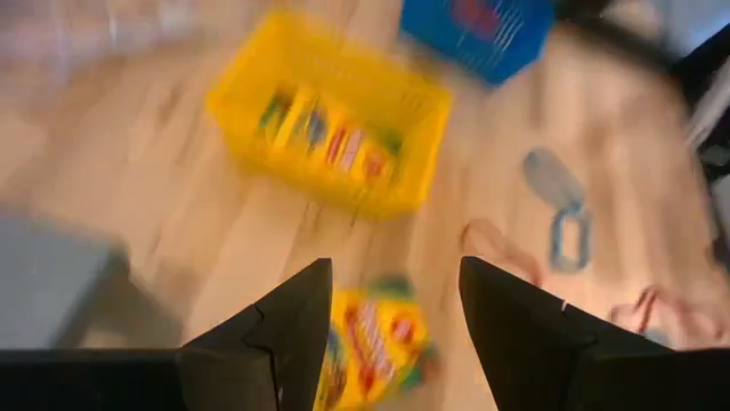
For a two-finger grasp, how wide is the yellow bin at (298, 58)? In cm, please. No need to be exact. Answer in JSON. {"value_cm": 15}
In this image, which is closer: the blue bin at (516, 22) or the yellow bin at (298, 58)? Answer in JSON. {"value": "yellow bin"}
